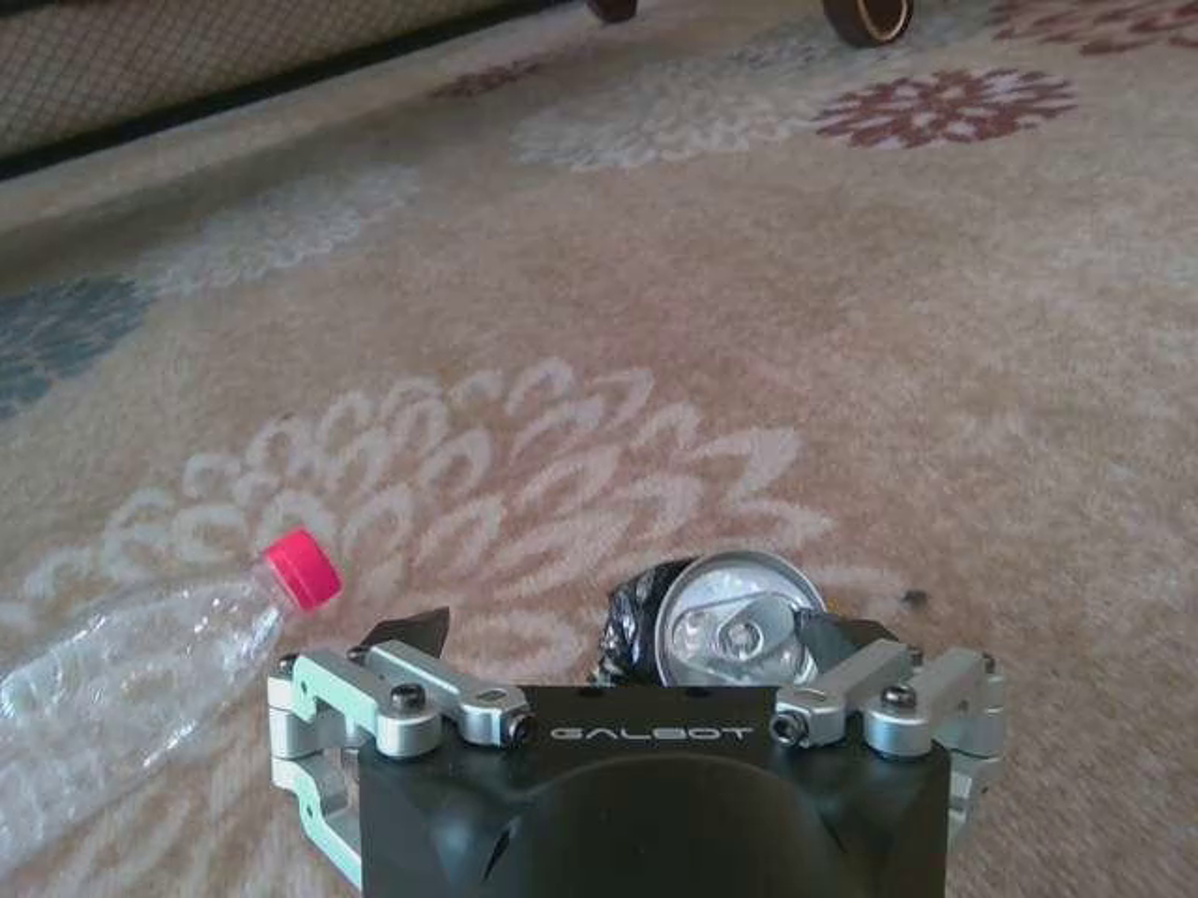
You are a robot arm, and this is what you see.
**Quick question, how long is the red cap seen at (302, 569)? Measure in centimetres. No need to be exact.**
3 centimetres.

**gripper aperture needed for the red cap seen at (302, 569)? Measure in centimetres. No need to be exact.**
2 centimetres.

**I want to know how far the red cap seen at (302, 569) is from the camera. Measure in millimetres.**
284 millimetres.

